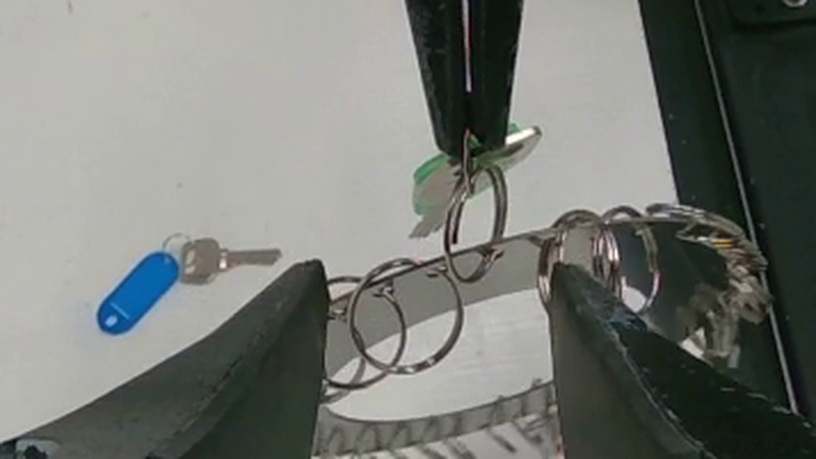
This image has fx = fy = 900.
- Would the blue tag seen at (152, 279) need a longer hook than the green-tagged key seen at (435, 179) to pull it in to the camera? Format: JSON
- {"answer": "yes"}
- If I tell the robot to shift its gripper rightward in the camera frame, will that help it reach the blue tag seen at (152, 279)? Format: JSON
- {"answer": "no"}
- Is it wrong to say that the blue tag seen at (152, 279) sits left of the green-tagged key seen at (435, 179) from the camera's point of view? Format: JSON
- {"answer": "no"}
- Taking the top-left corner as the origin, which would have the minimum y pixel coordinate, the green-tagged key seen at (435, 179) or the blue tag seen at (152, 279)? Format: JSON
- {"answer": "the green-tagged key"}
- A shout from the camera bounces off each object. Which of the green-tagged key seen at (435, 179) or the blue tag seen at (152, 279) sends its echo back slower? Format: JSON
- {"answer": "the blue tag"}
